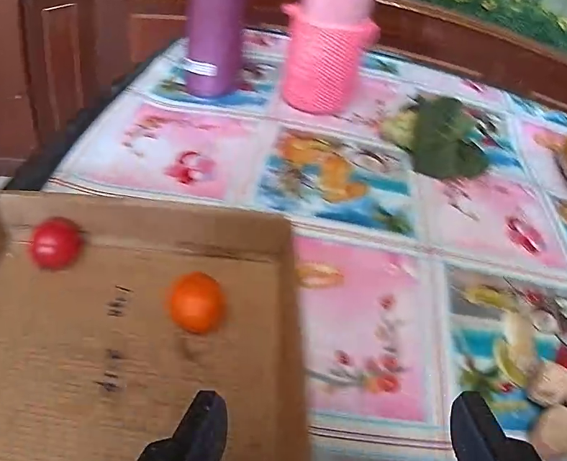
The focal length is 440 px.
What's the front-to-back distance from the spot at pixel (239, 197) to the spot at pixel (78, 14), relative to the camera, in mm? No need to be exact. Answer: 850 mm
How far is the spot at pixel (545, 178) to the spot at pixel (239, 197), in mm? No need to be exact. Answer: 347 mm
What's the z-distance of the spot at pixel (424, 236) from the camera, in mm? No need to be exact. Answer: 328 mm
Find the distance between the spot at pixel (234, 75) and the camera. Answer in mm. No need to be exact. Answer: 449 mm
